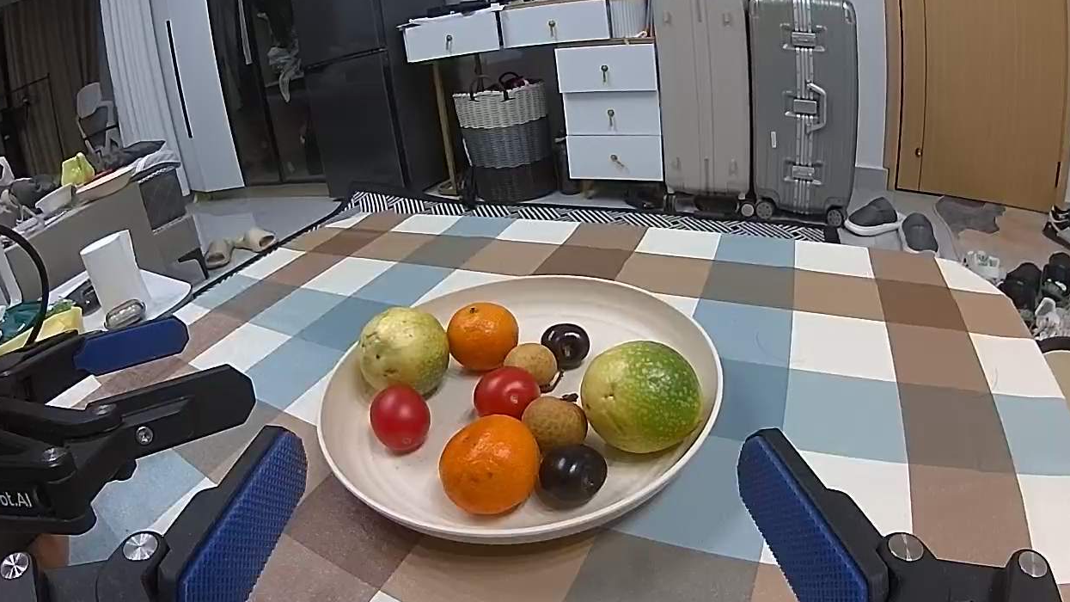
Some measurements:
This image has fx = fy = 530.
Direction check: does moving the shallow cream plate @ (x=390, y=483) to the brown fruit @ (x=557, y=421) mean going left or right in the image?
right
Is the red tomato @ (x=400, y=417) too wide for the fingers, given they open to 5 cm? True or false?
false
